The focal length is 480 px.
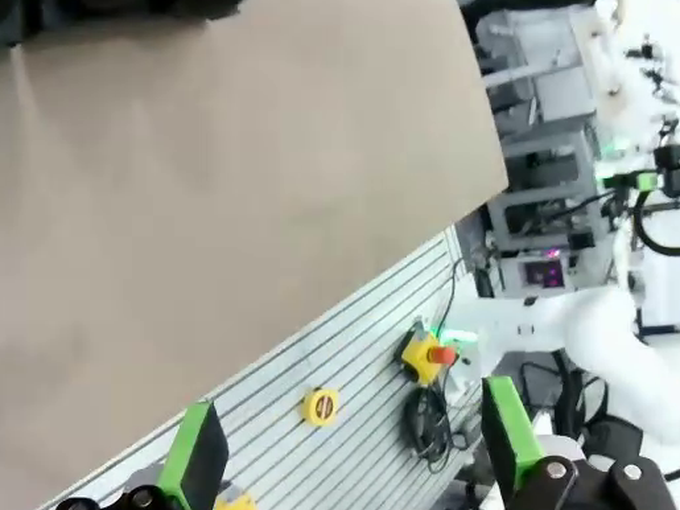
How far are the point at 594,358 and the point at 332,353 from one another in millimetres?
485

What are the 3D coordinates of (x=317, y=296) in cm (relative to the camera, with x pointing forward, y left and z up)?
(59.4, 2.8, -5.2)

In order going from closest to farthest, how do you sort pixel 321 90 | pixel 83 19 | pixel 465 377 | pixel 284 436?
pixel 83 19, pixel 321 90, pixel 284 436, pixel 465 377

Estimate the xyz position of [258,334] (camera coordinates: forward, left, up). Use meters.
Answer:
(0.524, 0.091, -0.088)

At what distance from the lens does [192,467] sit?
0.110m

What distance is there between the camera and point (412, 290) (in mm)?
968

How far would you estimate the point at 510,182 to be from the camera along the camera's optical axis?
278.2 centimetres

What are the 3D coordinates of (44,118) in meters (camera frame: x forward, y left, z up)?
(0.362, 0.264, 0.123)

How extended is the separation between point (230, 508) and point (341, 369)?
321 mm

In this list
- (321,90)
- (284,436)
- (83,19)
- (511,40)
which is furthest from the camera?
(511,40)

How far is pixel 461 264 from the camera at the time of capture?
1117mm

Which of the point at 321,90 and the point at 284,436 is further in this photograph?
the point at 284,436

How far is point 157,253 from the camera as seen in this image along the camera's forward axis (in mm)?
444

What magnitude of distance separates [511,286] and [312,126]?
2681 mm

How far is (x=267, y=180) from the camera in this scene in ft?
1.798

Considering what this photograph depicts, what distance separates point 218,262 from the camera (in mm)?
494

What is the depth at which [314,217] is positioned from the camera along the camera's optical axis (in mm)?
599

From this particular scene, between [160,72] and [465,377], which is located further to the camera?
[465,377]

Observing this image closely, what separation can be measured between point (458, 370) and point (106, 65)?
0.891 m

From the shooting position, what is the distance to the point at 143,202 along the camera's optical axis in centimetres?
43.5

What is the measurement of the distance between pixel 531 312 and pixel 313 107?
0.584 m

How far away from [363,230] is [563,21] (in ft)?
10.760
